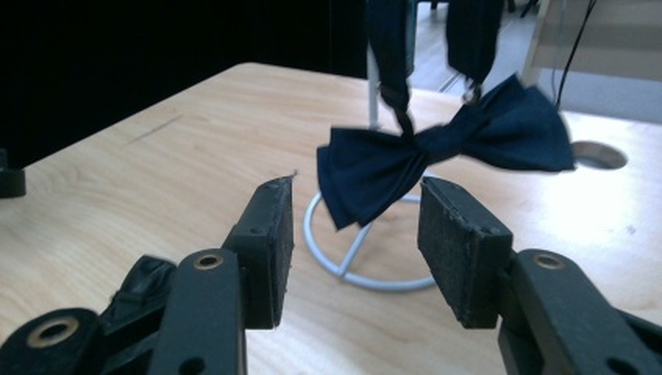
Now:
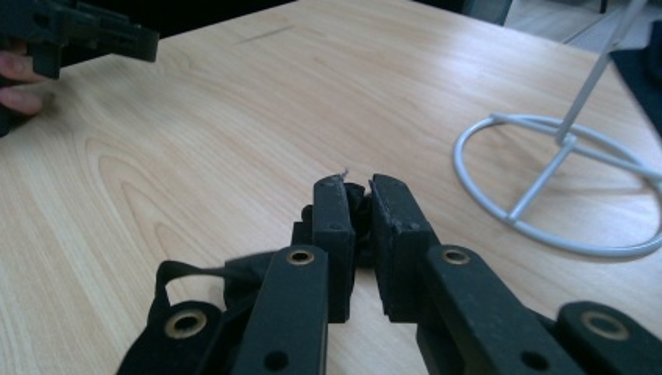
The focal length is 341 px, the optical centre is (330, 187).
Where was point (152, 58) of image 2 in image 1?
[21, 193]
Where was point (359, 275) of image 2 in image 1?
hidden
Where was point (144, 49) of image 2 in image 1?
[9, 188]
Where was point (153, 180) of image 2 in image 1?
[27, 307]
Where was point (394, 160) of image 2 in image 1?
hidden
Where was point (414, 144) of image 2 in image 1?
hidden
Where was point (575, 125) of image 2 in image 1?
hidden
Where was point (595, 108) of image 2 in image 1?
hidden
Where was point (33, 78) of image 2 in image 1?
out of view
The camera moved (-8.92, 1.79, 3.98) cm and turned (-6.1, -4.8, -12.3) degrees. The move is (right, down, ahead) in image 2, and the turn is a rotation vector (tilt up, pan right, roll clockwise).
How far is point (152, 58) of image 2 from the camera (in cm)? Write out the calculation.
Same point in image 1: (21, 193)
Lens distortion: small
Corrected for the turn = (21, 193) rotated by (6.1, 4.8, 12.3) degrees = (75, 98)
Disparity in x = 75 - 152 = -77 px
Pixels from centre = 75 - 330 = -255 px
Depth = (focal length * move right - pixels from centre * move ahead) / disparity = (341 * (-8.92) - (-255) * 3.98) / (-77) = (-3041.72 - (-1014.9)) / (-77) = -2026.82 / (-77) = 26.3 cm
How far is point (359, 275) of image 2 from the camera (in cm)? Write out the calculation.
Same point in image 1: hidden, so can't triangulate
Depth by eye ~ 17.8 cm
